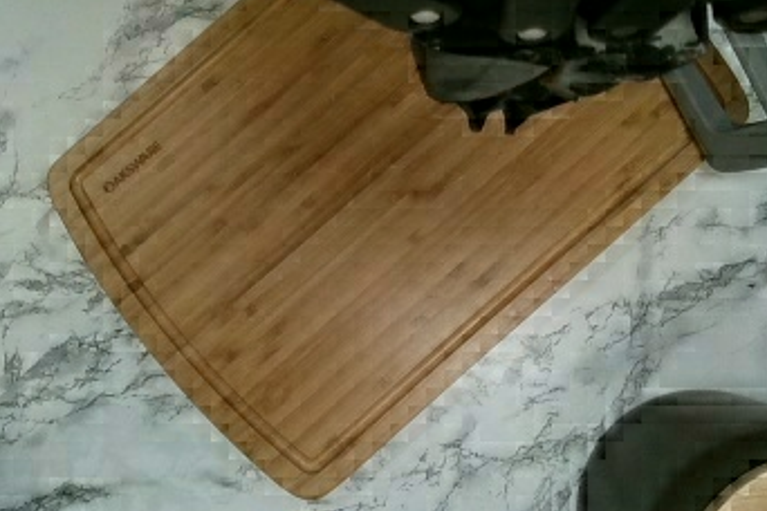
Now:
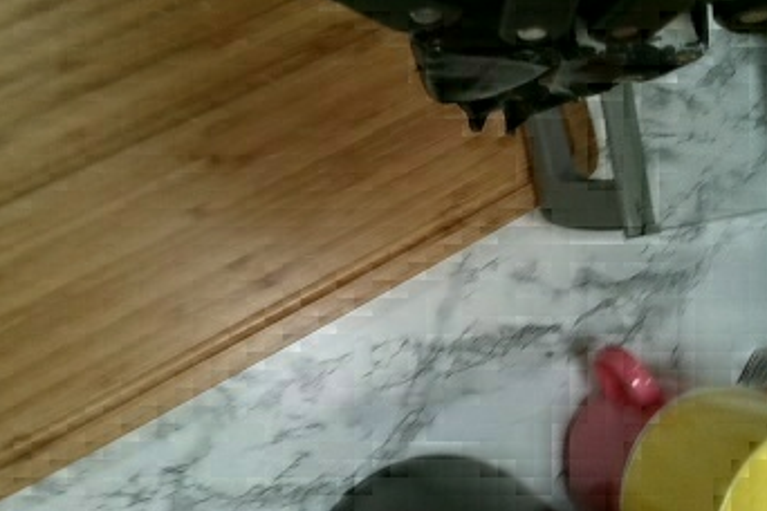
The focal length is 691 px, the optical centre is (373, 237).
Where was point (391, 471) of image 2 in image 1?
[635, 417]
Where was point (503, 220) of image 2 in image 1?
[676, 180]
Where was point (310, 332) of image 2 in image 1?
[529, 314]
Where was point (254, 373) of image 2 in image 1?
[493, 356]
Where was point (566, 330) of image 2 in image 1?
[761, 261]
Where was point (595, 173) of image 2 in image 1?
[749, 118]
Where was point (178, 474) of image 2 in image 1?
[456, 447]
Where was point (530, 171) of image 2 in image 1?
[689, 131]
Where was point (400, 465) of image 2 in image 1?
[640, 408]
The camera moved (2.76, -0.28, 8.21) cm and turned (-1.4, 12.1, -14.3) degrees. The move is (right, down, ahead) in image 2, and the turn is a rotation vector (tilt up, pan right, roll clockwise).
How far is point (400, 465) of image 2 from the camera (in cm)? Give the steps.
Same point in image 1: (640, 408)
Lens distortion: small
Corrected for the turn = (640, 408) rotated by (1.4, -12.1, 14.3) degrees = (438, 422)
Disparity in y = 422 - 465 = -43 px
Pixels from centre = 422 - 237 = 185 px
Depth = (focal length * move down - pixels from centre * move ahead) / disparity = (691 * (-0.28) - 185 * 8.21) / (-43) = (-193.48 - 1518.85) / (-43) = -1712.33 / (-43) = 39.8 cm
